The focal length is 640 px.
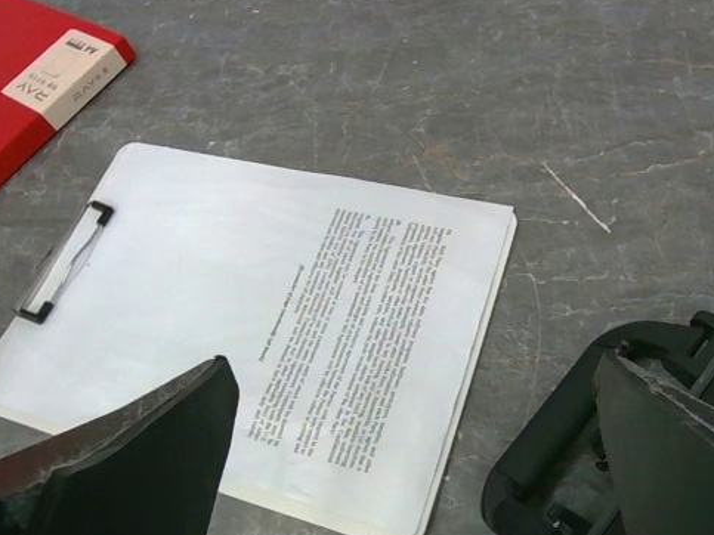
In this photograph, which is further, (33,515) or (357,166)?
(357,166)

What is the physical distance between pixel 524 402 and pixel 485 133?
0.643 feet

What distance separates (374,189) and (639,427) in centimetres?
33.5

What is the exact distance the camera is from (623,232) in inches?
14.98

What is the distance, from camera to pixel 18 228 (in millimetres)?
495

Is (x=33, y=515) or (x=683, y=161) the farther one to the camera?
(x=683, y=161)

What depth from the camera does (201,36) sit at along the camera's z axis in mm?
563

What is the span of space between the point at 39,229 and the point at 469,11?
36.5cm

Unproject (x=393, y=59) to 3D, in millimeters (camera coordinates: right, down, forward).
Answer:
(30, -160, 501)

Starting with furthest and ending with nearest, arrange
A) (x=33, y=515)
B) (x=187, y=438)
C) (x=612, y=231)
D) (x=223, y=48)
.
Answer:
(x=223, y=48) > (x=612, y=231) > (x=187, y=438) > (x=33, y=515)

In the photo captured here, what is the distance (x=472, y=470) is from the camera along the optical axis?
0.330 meters

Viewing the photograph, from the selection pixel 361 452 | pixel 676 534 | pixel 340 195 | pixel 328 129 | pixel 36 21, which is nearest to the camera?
pixel 676 534

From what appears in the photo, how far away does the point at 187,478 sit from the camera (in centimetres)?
12.0

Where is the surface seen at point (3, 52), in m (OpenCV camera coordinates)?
(-0.298, -0.182, 0.582)

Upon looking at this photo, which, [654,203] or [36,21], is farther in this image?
[36,21]

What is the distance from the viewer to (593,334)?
1.156 feet

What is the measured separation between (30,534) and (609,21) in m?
0.507

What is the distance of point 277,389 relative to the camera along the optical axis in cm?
37.9

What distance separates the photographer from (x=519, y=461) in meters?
0.307

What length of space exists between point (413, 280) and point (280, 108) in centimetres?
18.9

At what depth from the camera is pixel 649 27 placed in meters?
0.460

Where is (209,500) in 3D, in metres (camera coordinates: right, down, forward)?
(-0.030, 0.048, 0.132)

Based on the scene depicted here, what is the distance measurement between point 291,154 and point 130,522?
39.5 cm
